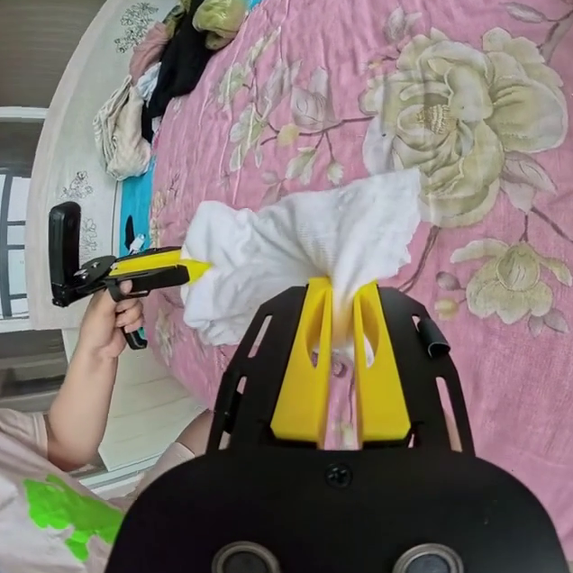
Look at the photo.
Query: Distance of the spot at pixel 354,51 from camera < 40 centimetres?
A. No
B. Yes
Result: B. Yes
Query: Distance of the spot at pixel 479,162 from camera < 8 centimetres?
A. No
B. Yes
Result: A. No
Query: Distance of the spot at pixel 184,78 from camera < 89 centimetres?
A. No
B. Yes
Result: B. Yes
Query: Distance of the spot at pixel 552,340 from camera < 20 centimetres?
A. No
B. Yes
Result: B. Yes
